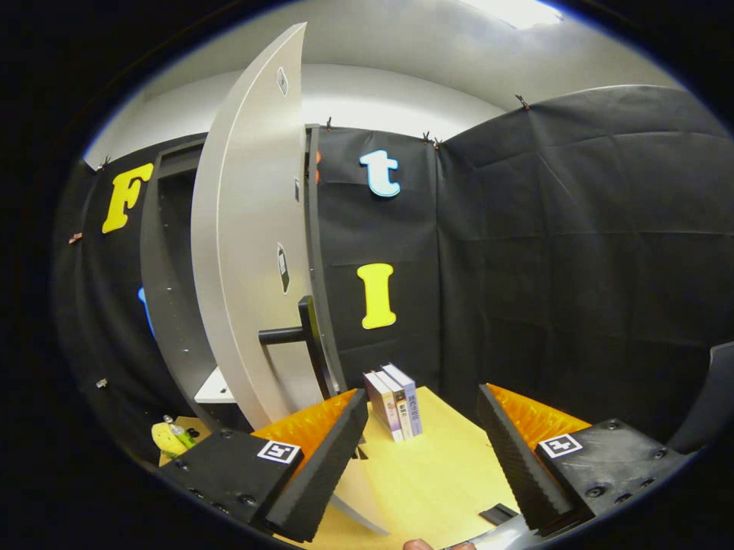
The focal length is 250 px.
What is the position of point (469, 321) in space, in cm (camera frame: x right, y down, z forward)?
(48.1, 25.2, 109.4)

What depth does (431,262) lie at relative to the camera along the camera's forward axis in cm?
119.8

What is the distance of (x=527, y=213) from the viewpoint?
778 millimetres

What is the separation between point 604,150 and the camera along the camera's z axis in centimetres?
42.4

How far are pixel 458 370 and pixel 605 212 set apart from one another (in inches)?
41.38

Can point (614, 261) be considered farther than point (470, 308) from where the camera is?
No

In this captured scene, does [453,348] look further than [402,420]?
Yes

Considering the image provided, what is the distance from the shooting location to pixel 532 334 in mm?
787

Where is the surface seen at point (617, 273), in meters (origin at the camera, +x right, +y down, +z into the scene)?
(0.737, -0.019, 0.470)

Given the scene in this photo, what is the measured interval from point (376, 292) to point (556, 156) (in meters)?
0.977

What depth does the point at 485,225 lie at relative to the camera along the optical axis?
3.253ft

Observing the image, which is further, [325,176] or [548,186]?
[325,176]

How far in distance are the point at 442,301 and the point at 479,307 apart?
203mm

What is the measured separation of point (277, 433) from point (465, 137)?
1.419 m

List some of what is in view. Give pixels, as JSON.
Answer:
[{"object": "pale shelf", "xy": [217, 389]}, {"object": "shoe cabinet", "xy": [167, 290]}, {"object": "dark bar handle", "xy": [301, 336]}, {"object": "worktop", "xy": [430, 473]}]

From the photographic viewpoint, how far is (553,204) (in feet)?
2.193

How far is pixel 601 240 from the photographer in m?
0.515

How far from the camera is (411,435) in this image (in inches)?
23.28
